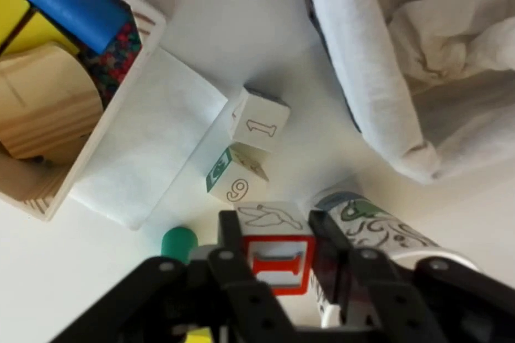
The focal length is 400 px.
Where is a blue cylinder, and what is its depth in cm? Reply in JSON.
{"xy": [85, 22], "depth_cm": 22.1}
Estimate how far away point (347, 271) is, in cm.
12.5
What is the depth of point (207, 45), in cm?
25.7
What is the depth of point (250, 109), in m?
0.246
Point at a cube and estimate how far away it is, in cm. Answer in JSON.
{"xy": [278, 261], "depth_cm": 15.5}
